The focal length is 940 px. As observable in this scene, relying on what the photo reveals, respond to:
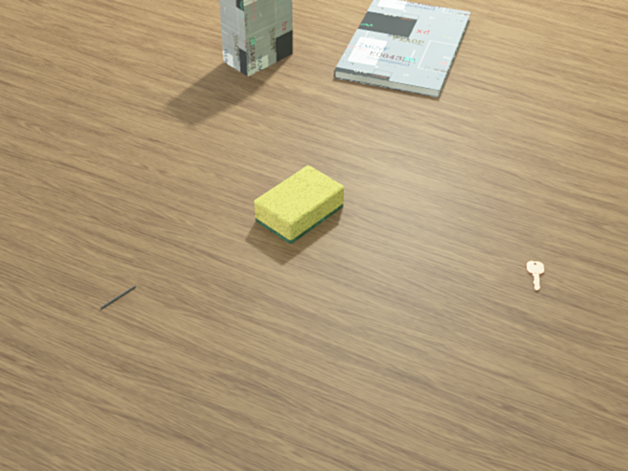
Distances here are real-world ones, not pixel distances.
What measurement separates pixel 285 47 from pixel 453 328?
0.618 m

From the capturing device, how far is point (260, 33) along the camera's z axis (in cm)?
145.4

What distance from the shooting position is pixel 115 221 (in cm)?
123.6

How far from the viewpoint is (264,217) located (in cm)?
121.4

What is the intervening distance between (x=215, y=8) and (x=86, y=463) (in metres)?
0.919

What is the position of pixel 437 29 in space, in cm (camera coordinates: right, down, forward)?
(20.7, -34.4, 156.6)

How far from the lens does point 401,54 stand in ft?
4.949

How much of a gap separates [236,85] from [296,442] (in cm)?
66.7

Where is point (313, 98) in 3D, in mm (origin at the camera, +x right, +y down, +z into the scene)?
(-1, -210, 1442)

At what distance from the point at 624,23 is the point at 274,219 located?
0.794m

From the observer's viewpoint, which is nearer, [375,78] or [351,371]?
[351,371]

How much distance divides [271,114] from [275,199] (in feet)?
0.787

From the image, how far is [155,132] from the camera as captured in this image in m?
1.378

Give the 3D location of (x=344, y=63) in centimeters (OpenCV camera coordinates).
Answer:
(4.8, -27.3, 149.0)

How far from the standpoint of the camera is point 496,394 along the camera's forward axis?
1.030 m

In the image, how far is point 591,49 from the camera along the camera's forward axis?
60.98 inches

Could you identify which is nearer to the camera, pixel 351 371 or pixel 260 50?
pixel 351 371

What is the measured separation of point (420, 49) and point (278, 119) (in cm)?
28.3

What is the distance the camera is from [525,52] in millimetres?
1540

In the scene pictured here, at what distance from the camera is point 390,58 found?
1.500 metres
